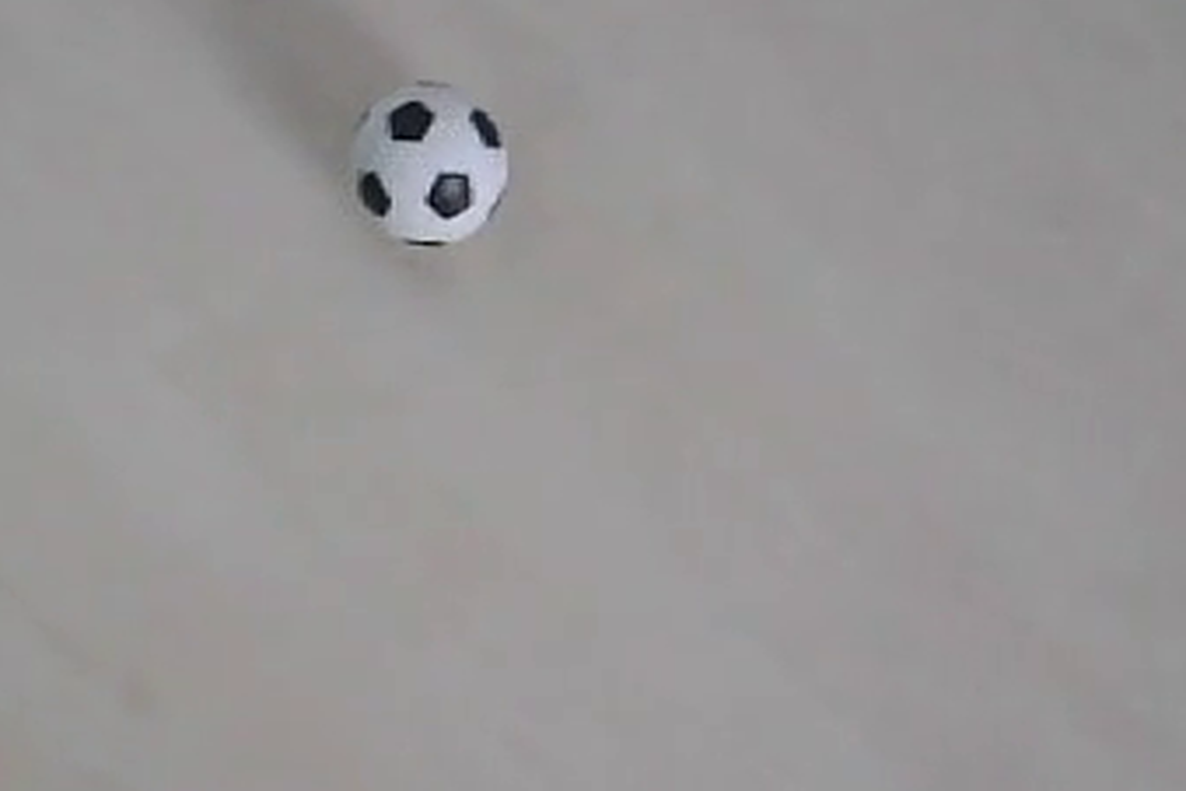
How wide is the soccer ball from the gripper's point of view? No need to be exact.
My estimate is 3 cm.
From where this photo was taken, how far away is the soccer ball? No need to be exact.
Roughly 37 cm from the viewpoint.
